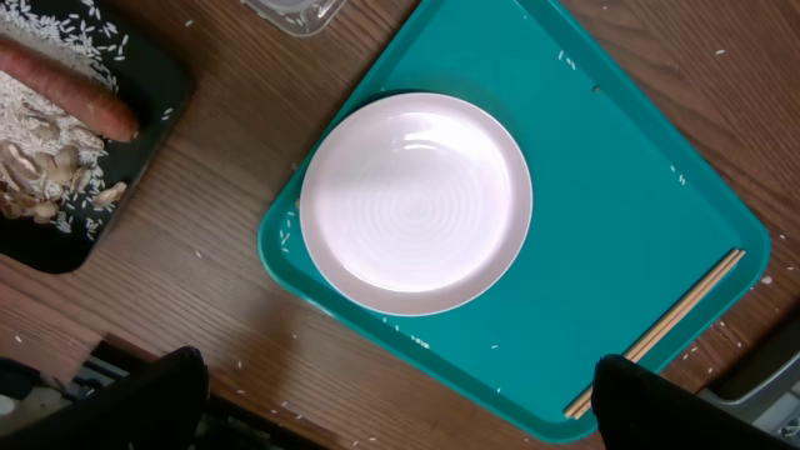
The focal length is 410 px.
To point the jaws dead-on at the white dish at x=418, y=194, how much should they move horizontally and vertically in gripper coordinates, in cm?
1.3 centimetres right; 5.2 centimetres down
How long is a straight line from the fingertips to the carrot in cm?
28.4 centimetres
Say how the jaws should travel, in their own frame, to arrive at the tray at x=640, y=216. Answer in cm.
22.0 centimetres right; 8.4 centimetres down; 26.8 centimetres forward
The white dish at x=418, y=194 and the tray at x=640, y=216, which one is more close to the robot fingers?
the white dish
